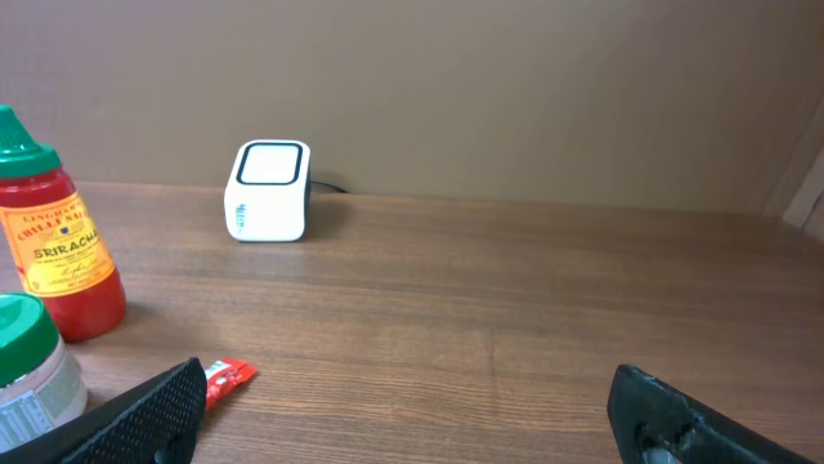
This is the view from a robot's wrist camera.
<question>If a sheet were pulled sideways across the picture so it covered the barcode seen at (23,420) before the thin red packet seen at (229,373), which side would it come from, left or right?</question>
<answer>left</answer>
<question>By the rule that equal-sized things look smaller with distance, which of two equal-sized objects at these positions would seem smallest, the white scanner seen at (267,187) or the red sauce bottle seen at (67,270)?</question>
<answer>the white scanner</answer>
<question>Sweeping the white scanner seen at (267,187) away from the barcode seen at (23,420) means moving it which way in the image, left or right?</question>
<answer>right</answer>
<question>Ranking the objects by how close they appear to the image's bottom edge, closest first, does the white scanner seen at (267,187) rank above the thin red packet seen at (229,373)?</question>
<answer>no</answer>
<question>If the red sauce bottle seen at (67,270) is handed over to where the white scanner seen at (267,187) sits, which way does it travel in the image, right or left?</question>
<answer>right</answer>
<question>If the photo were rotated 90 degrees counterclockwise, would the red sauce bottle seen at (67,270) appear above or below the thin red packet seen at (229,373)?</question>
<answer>below</answer>
